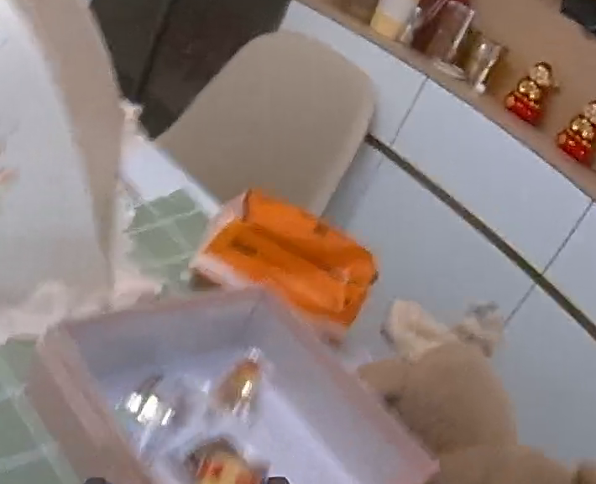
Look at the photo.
[request] what depth is pixel (107,281) at
(Unit: centimetres) Answer in a sentence.
[reply] Pixel (107,281) is at a depth of 47.0 centimetres.
[request] Distance of pixel (581,338) from the lens, in centimetres? Answer in a sentence.
[reply] From the lens, pixel (581,338) is about 107.6 centimetres away.
[request] Where along the depth axis is pixel (514,364), counting from the camera, in centimetres? Answer in a sentence.
[reply] The camera is separated from pixel (514,364) by 116.4 centimetres.
[request] Depth-wise, how much farther is pixel (492,31) than pixel (190,429), in centimetres? Answer in a sentence.
[reply] The depth gap between pixel (190,429) and the farther pixel (492,31) is 99.3 centimetres.
[request] So how far is pixel (190,429) from pixel (516,199), in centimetres? Answer in a sentence.
[reply] Pixel (190,429) and pixel (516,199) sit about 91.2 centimetres from each other.
